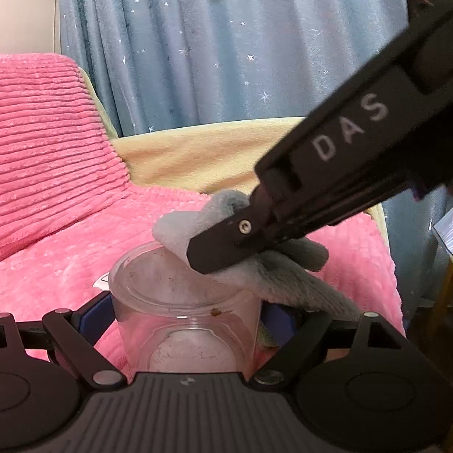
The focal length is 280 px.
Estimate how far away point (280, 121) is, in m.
0.442
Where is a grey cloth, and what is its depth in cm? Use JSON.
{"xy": [275, 275], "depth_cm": 10.9}
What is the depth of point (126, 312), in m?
0.111
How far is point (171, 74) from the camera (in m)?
0.670
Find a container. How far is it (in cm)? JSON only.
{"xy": [181, 320], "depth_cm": 10.4}
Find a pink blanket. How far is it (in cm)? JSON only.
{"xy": [18, 204], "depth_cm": 38.1}
